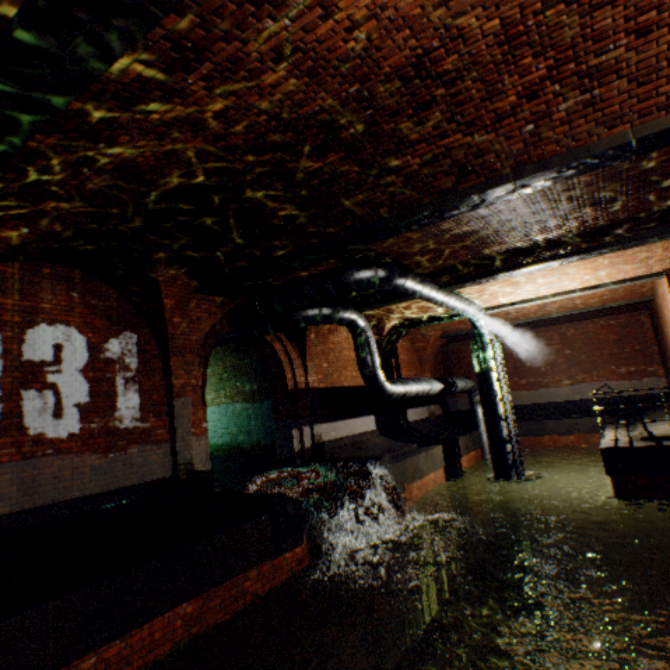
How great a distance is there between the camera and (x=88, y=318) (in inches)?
313

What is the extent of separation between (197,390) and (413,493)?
7178 millimetres

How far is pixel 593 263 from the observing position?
42.4 ft

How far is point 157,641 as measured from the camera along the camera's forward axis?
5.73m

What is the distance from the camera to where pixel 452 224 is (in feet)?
27.5

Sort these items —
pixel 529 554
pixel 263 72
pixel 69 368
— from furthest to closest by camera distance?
pixel 529 554 > pixel 69 368 > pixel 263 72

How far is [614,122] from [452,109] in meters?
1.86

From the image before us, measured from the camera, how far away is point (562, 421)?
21308 mm

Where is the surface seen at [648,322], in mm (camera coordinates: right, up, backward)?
(14208, 626, -21925)

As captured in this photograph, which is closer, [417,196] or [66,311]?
[417,196]

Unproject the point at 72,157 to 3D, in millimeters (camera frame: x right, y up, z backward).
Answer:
(-2751, 1857, -4385)

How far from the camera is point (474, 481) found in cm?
1847

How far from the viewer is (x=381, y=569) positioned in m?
11.0

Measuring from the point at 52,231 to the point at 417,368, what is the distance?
17.9m

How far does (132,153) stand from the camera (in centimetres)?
464

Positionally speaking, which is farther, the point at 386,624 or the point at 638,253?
the point at 638,253

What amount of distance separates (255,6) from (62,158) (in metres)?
2.66

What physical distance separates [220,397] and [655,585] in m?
12.5

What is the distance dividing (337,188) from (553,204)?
4.34m

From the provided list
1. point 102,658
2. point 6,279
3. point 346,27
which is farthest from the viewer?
point 6,279

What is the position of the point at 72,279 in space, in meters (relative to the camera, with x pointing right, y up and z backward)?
(-4.85, 1.03, -7.79)

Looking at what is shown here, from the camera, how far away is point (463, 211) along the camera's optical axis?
21.9ft

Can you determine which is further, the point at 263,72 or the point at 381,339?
the point at 381,339
